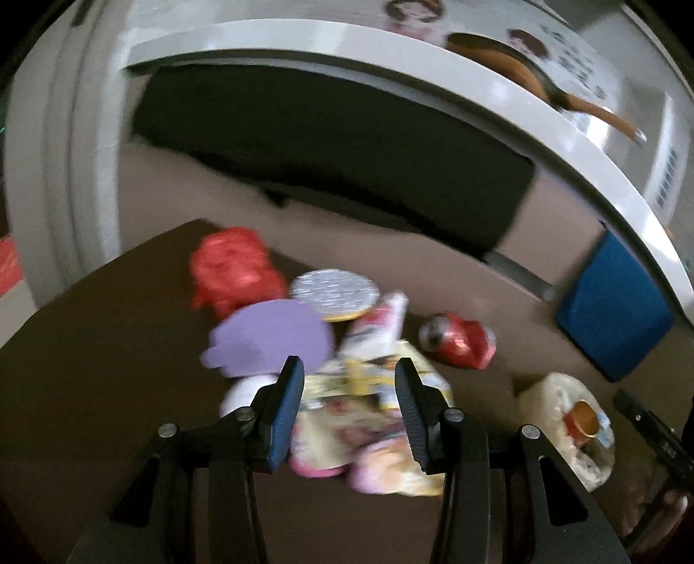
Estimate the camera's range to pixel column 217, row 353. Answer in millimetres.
The depth is 189mm.
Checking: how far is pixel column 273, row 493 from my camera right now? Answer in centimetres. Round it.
It's roughly 15cm from the lens.
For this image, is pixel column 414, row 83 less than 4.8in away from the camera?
No.
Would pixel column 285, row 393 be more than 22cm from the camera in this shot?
No.
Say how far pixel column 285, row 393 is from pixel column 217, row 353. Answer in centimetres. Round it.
It's about 13cm.
